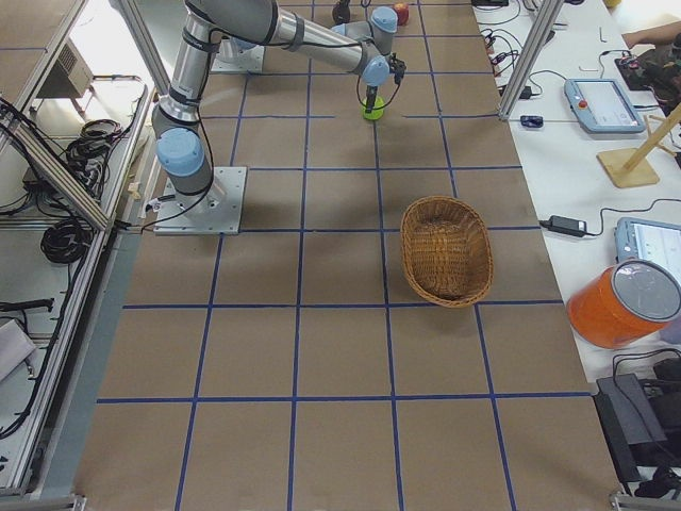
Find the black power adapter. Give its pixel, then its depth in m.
(575, 226), 1.246 m
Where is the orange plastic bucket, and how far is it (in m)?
(615, 307), 0.936 m
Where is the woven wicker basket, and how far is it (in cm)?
(447, 248), 112.7 cm
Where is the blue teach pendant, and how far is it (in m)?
(599, 105), 1.518 m
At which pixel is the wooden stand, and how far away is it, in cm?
(626, 167), 137.1 cm
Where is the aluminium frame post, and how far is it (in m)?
(545, 22), 1.101 m
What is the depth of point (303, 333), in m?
1.026
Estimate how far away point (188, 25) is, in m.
0.925
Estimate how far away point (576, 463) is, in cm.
87.2
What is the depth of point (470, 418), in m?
0.920
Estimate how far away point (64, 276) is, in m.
1.847
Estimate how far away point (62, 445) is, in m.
1.625
